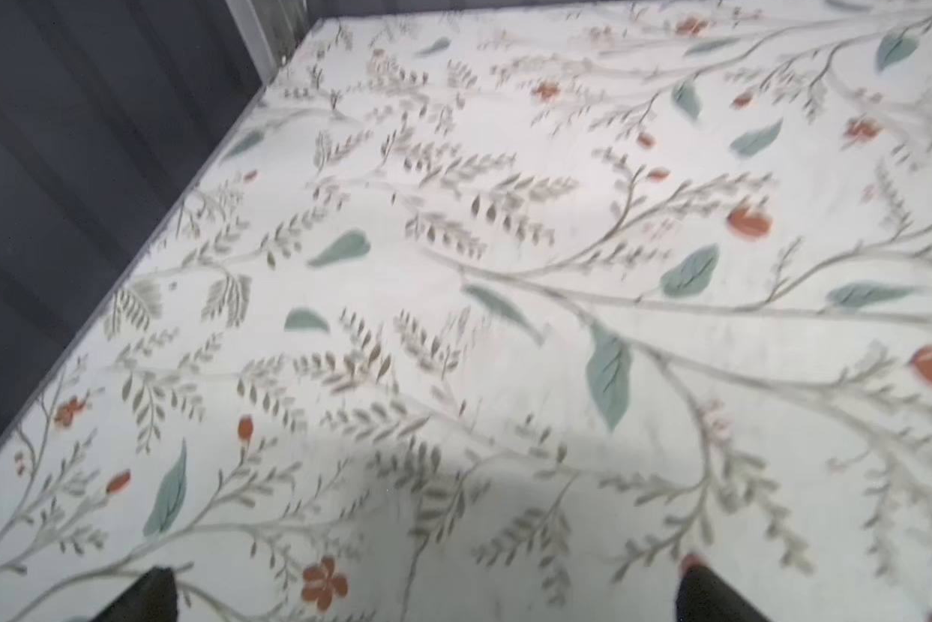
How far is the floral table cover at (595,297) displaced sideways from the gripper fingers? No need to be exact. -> From here, 3 inches right.
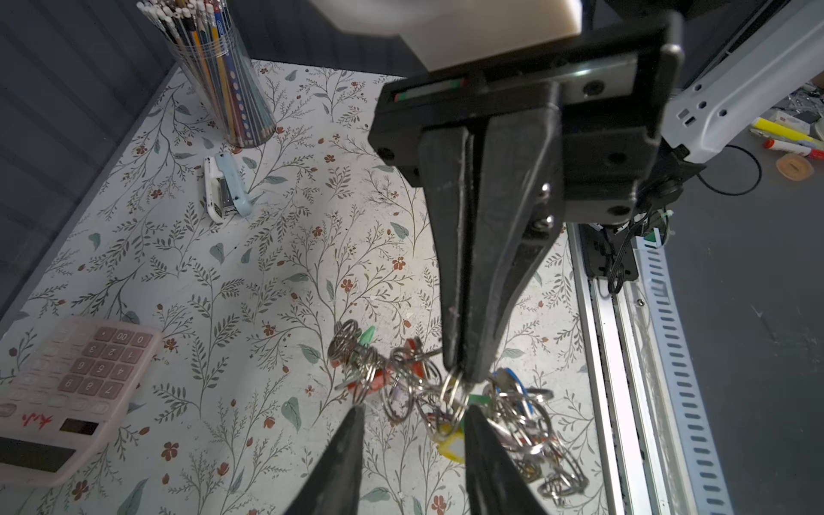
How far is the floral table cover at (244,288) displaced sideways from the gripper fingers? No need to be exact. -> From here, 8 inches left.
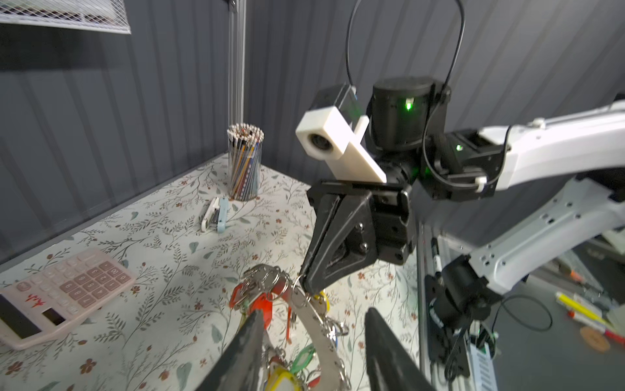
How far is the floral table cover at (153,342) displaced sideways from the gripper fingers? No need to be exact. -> From here, 10 inches left.
